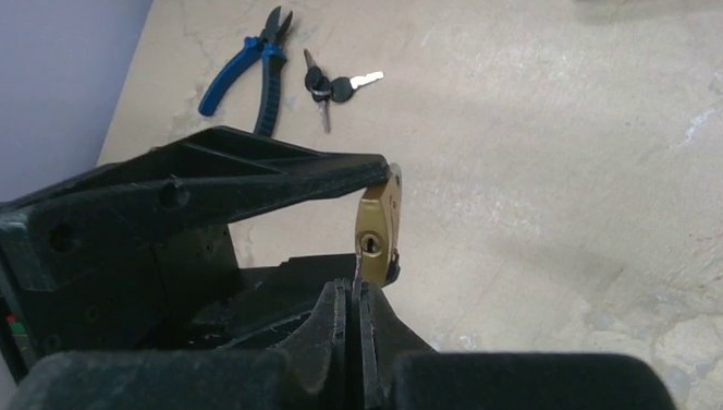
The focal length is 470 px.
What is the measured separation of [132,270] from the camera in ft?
0.537

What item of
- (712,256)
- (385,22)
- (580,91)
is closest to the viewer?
(712,256)

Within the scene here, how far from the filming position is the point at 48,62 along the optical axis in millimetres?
613

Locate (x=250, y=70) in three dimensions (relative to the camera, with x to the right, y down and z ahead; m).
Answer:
(-0.120, -0.146, 0.509)

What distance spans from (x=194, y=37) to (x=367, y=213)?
510 mm

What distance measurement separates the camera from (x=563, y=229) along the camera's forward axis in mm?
307

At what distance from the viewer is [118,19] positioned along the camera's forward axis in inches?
25.80

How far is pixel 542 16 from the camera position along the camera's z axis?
33.6 centimetres

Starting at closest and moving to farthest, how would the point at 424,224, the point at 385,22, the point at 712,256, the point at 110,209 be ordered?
the point at 110,209
the point at 712,256
the point at 424,224
the point at 385,22

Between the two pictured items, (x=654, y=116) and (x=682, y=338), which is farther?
(x=654, y=116)

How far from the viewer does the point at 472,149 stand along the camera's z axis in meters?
0.352

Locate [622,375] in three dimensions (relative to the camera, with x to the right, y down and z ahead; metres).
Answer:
(0.019, 0.012, 0.034)

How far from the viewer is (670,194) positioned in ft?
0.907

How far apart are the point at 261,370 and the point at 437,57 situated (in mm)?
378

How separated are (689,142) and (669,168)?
1.9 centimetres

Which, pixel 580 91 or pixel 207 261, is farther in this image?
pixel 580 91

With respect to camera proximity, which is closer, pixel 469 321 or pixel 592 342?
pixel 592 342

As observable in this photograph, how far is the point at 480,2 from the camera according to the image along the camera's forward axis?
36.6 cm

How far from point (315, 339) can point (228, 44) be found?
519 millimetres

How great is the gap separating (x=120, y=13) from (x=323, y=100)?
0.412 metres

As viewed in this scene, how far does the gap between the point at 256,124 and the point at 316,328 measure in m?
0.397

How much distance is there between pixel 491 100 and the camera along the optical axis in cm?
34.9

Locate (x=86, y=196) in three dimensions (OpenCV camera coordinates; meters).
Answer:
(-0.077, -0.002, 0.131)
